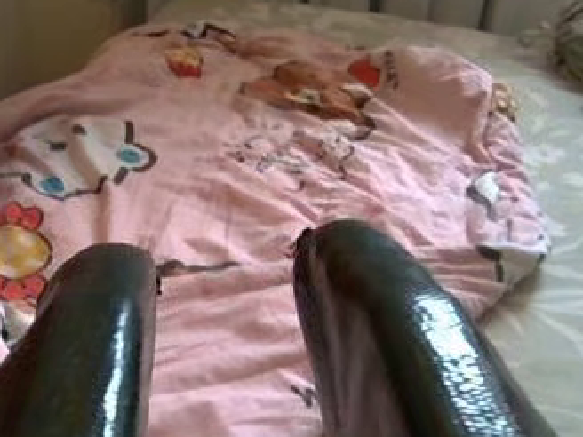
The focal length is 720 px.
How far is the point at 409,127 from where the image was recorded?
0.969m

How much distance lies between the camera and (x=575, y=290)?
2.403 ft

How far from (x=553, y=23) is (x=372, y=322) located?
1.344 metres

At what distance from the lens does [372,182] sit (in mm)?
825

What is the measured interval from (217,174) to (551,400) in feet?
1.324

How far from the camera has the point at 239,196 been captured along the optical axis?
0.754 meters

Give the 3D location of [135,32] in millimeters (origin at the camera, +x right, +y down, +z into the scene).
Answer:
(-256, -300, 1158)

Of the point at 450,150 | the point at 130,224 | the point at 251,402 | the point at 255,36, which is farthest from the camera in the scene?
the point at 255,36

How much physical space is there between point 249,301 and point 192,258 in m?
0.094

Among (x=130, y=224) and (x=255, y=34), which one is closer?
(x=130, y=224)

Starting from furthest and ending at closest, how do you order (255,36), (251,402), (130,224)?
1. (255,36)
2. (130,224)
3. (251,402)

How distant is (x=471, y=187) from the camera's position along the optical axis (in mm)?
848

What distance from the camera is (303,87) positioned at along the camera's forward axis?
3.386 feet

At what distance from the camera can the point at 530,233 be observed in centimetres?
76.5

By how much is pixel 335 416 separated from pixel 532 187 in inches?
34.16

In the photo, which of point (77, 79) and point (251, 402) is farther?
point (77, 79)

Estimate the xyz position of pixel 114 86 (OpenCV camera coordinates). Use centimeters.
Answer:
(-23.8, -17.5, 93.9)

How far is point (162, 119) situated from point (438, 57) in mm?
412

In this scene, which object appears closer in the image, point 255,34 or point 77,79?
point 77,79

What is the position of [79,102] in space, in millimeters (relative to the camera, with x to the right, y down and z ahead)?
(-267, -145, 876)

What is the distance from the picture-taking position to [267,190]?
2.538 feet

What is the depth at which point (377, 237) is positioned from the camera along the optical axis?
0.091 metres

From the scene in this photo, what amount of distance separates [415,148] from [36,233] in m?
0.490
